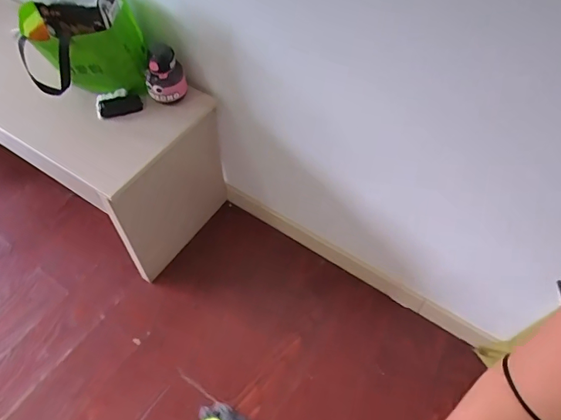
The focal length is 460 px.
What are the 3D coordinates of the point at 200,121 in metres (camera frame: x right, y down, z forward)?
(-0.234, -0.262, 1.345)

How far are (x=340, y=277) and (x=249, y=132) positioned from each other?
0.565 metres

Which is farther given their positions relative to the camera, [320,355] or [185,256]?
[185,256]

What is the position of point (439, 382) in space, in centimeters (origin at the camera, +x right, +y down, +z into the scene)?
(45.6, 49.4, 131.0)

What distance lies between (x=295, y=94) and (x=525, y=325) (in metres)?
0.893

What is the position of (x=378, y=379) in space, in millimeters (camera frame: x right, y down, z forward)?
(282, 489, 1318)

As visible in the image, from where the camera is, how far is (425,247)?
122.2cm

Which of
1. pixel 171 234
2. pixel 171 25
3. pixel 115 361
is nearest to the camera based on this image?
pixel 171 25

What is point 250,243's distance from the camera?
5.430ft

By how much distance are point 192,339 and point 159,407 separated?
213 mm

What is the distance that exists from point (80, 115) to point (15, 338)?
700mm

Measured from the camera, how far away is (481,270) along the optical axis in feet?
3.920

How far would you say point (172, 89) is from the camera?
123.4 cm

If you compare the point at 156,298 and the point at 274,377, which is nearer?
the point at 274,377

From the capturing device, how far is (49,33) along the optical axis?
3.677 ft

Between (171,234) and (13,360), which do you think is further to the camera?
(171,234)

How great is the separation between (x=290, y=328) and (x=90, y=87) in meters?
0.927

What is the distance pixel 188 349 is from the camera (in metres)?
1.390

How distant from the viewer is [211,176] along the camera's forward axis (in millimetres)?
1542

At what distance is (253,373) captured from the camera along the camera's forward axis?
1369mm

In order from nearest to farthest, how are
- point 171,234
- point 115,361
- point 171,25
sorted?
point 171,25 < point 115,361 < point 171,234

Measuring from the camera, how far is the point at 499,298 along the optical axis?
1.225 m

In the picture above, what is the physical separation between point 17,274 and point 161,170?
23.79 inches
